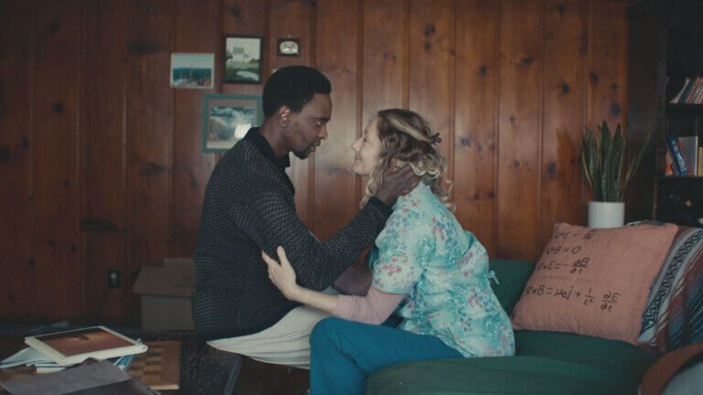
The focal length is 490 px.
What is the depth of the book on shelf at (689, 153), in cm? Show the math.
Edges: (687, 136), (694, 176)
True size ≈ 25.8 cm
Size in pixels = √((694 - 687)² + (176 - 136)²) = 41 px
Distance = focal length × true size / size in pixels = 490 × 25.8 / 41 = 308.3 cm
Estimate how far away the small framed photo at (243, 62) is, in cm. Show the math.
Edges: (243, 35), (243, 83)
True size ≈ 31.0 cm
Size in pixels = 83 - 35 = 48 px
Distance = focal length × true size / size in pixels = 490 × 31.0 / 48 = 316.5 cm
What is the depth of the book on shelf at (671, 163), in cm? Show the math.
Edges: (669, 148), (670, 176)
True size ≈ 17.6 cm
Size in pixels = √((670 - 669)² + (176 - 148)²) = 28 px
Distance = focal length × true size / size in pixels = 490 × 17.6 / 28 = 308.0 cm
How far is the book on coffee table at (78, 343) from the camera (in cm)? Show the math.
Edges: (24, 338), (146, 350)
True size ≈ 33.9 cm
Size in pixels = √((146 - 24)² + (350 - 338)²) = 123 px
Distance = focal length × true size / size in pixels = 490 × 33.9 / 123 = 135.0 cm
